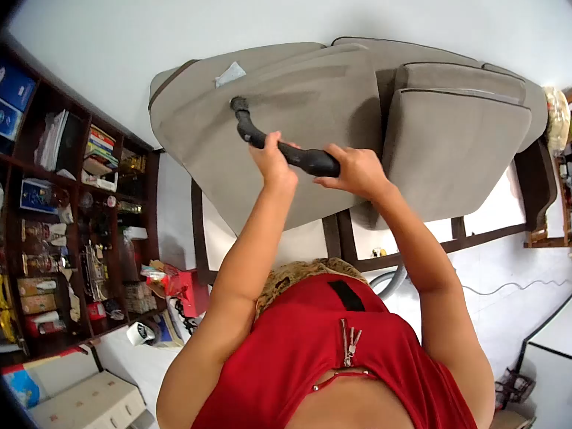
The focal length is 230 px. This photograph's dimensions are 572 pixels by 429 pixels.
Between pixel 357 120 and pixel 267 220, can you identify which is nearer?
pixel 267 220

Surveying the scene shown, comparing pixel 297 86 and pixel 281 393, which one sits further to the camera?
pixel 297 86

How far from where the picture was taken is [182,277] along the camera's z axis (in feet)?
4.052

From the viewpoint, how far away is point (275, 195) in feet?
1.279

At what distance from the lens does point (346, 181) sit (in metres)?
0.396

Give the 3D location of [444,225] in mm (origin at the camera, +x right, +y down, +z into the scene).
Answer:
(948, 75, 1128)

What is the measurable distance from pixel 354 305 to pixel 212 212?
104.5 centimetres

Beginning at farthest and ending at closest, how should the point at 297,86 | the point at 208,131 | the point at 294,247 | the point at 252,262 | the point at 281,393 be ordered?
the point at 294,247, the point at 208,131, the point at 297,86, the point at 252,262, the point at 281,393

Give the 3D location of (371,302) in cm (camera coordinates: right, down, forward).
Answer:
(16.0, 17.2, 39.3)

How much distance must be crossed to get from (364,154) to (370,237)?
87.0 centimetres

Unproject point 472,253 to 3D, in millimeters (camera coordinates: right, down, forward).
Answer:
(1367, 311, 1254)

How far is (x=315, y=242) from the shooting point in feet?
3.762

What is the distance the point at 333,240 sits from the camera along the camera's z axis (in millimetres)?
1176

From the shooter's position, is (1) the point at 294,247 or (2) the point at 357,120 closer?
(2) the point at 357,120

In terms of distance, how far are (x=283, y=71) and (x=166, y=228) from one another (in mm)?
1476

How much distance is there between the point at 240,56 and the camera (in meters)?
0.727

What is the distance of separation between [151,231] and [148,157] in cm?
55.4

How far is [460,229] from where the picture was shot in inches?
44.04

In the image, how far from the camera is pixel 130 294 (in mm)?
1123

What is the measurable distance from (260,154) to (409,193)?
2.363ft

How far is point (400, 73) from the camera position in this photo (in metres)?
0.609

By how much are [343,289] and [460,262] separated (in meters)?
1.483

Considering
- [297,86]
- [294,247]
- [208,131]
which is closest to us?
[297,86]
